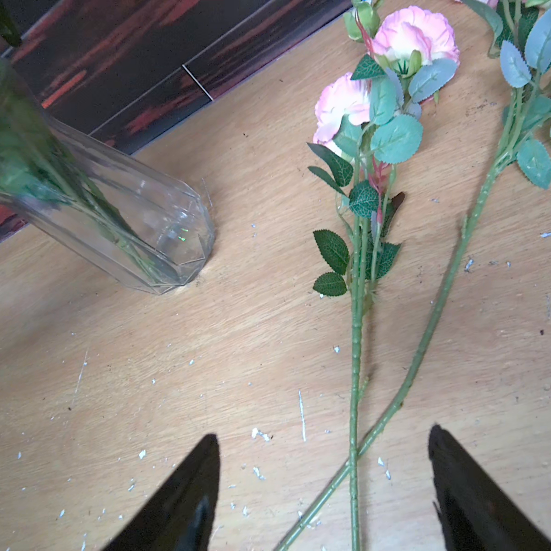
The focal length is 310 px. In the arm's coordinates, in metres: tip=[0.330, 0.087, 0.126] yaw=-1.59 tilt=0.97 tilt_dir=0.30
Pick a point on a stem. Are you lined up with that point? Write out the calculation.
Stem: at (500, 163)
Where the gripper would land if lowered straight down: (397, 438)
Offset right in the picture ≈ 0.090 m
Offset up in the picture ≈ 0.160 m
Picture right, in the arm's axes = (cos(yaw), sin(yaw)) = (cos(-1.59), sin(-1.59)) = (-0.019, -1.000)
Picture up, in the arm's axes = (-sin(yaw), cos(yaw)) = (1.000, -0.019)
Move = offset right × picture right + offset up × picture up = 0.090 × (-0.019, -1.000) + 0.160 × (1.000, -0.019) = (0.158, -0.093) m
New position = tip + move = (0.330, 0.087) + (0.158, -0.093) = (0.488, -0.006) m
Length of the move = √(0.158² + (-0.093)²) = 0.183 m
Lined up (within 0.02 m)? 0.183 ≥ 0.02, so no
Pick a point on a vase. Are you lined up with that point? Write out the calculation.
Vase: at (117, 211)
Where the gripper would land if lowered straight down: (397, 438)
Offset right in the picture ≈ -0.200 m
Offset up in the picture ≈ 0.157 m
Picture right, in the arm's axes = (cos(yaw), sin(yaw)) = (cos(-1.59), sin(-1.59)) = (-0.019, -1.000)
Picture up, in the arm's axes = (-sin(yaw), cos(yaw)) = (1.000, -0.019)
Move = offset right × picture right + offset up × picture up = -0.200 × (-0.019, -1.000) + 0.157 × (1.000, -0.019) = (0.161, 0.197) m
New position = tip + move = (0.330, 0.087) + (0.161, 0.197) = (0.491, 0.284) m
Length of the move = √(0.161² + 0.197²) = 0.254 m
Lined up (within 0.02 m)? 0.254 ≥ 0.02, so no
